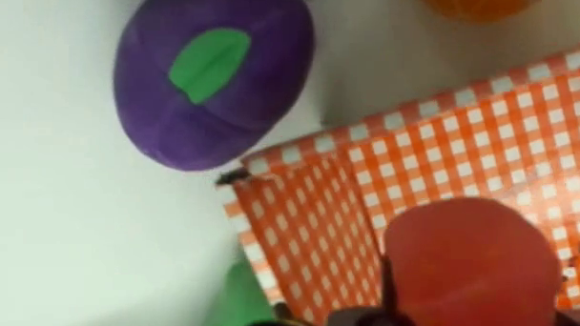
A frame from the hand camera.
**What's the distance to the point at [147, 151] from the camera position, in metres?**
Estimated at 0.266 m.

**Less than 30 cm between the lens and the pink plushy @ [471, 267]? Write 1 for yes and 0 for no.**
1

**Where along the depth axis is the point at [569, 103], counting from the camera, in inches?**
About 11.6 in from the camera.

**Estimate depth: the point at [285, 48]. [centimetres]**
Depth: 24.7 cm.

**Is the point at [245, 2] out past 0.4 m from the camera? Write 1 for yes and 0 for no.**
0

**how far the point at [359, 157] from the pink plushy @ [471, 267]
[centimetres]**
Approximately 17.2 cm.

